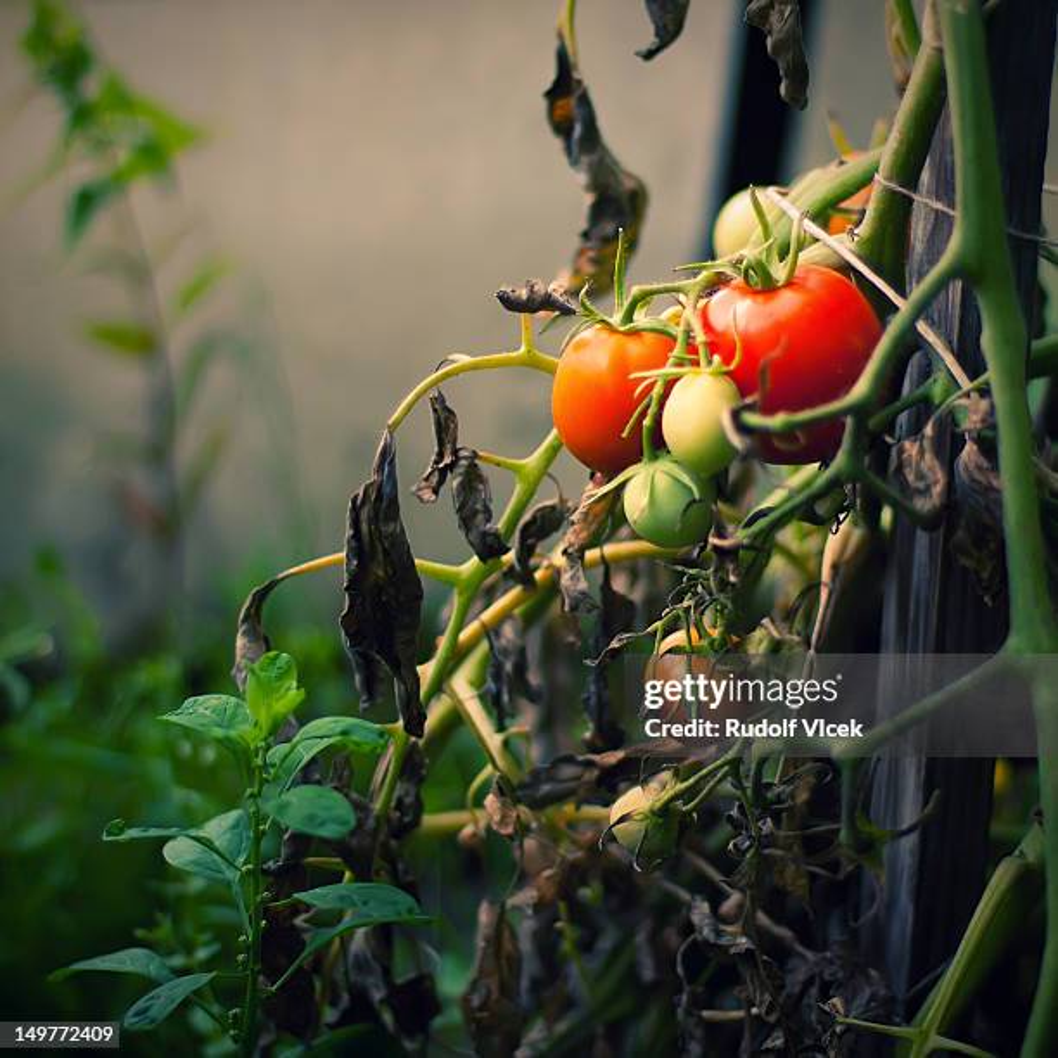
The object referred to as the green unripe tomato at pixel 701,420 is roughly 3 centimetres long.
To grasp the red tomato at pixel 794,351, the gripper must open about 6 centimetres.
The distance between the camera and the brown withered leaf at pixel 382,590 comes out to 57 centimetres.
